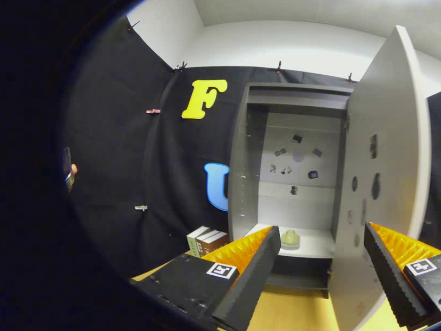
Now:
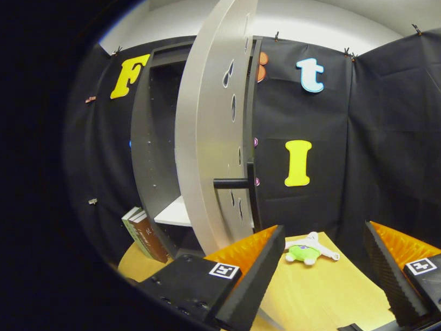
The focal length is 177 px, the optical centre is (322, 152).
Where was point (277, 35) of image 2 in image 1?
[350, 76]
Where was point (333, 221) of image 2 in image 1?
hidden
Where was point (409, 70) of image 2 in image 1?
out of view
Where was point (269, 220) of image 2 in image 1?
hidden
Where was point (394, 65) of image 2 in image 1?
out of view
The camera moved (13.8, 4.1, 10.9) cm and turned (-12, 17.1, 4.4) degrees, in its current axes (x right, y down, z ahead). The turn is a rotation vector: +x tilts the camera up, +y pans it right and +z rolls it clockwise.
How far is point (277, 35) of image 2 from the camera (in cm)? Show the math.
Same point in image 1: (350, 76)
Lens distortion: too large to triangulate
Estimated depth ≈ 97.8 cm
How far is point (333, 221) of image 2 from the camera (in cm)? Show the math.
Same point in image 1: hidden, so can't triangulate
Estimated depth ≈ 136.7 cm
